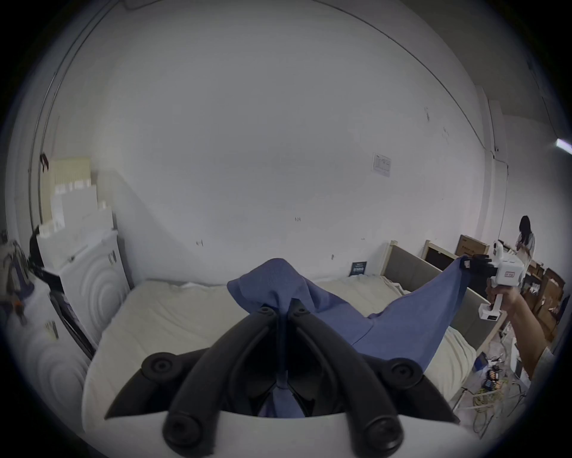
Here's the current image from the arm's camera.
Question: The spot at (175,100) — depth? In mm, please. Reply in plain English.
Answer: Looks like 697 mm.

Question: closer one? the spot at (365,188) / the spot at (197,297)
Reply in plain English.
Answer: The spot at (197,297) is closest.

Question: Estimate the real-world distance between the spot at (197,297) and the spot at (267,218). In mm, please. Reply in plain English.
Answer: About 658 mm, straight-line.

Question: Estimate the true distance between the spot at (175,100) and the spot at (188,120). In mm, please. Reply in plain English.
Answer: I get 185 mm.

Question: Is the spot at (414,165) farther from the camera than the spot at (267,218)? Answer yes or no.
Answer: yes

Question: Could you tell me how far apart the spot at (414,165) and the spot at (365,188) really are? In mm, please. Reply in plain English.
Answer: ~702 mm

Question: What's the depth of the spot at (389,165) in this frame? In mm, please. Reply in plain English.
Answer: 1197 mm.

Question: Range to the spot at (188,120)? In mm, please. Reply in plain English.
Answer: 768 mm, roughly.

